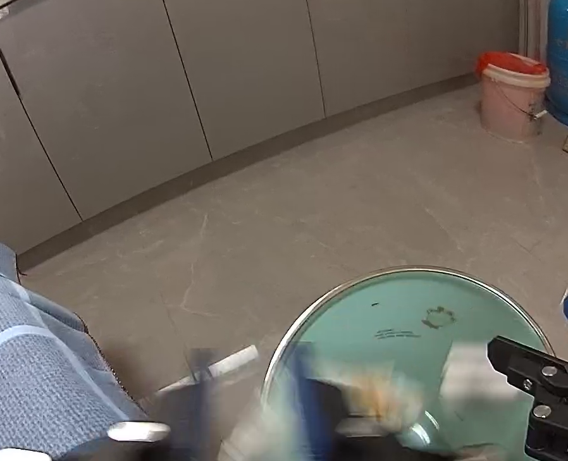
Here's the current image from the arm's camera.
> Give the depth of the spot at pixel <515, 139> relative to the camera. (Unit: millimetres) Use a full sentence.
The spot at pixel <515, 139> appears at a camera distance of 1172 millimetres.
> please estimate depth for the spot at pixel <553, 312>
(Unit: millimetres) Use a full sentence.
The z-distance from the camera to the spot at pixel <553, 312> is 672 millimetres.
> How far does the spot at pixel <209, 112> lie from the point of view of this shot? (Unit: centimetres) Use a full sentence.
From the lens, the spot at pixel <209, 112> is about 106 centimetres away.
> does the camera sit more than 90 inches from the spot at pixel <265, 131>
no
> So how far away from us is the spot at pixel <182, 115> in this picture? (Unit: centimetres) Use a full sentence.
Looking through the camera, the spot at pixel <182, 115> is about 103 centimetres away.
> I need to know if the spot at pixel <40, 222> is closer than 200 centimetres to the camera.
yes
